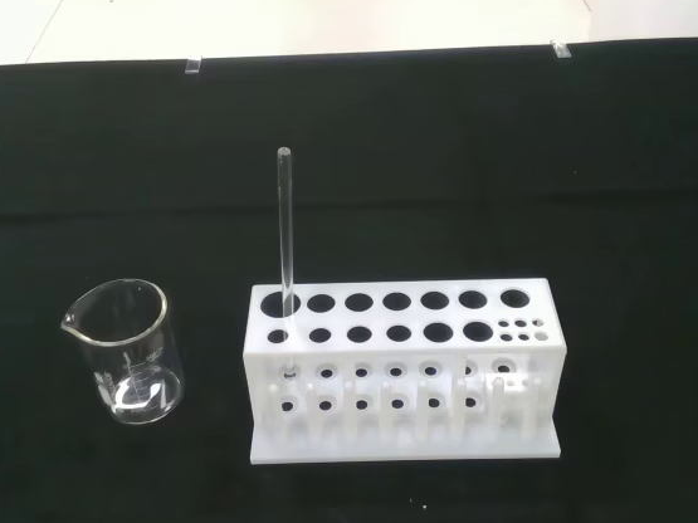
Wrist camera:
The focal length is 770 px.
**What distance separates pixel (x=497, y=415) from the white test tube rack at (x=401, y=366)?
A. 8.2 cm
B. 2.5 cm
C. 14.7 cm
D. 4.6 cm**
A

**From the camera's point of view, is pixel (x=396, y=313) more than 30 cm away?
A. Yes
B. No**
A

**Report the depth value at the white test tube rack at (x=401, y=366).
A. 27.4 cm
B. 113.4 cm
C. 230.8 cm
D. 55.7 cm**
D

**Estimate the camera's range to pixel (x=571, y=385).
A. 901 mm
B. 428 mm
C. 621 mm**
C

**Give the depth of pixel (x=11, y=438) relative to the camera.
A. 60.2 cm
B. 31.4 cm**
A

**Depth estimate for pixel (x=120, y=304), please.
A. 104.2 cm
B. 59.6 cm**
B

